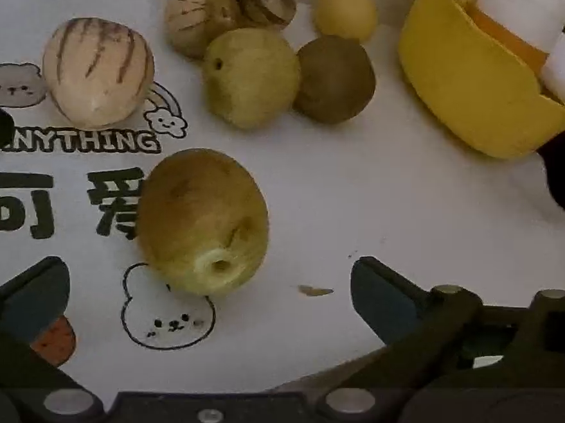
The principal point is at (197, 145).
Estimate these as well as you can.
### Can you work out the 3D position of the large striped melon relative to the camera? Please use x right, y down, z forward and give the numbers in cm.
(-4.9, -3.5, 20.4)

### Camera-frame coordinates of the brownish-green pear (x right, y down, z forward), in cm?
(-0.3, 2.6, 17.0)

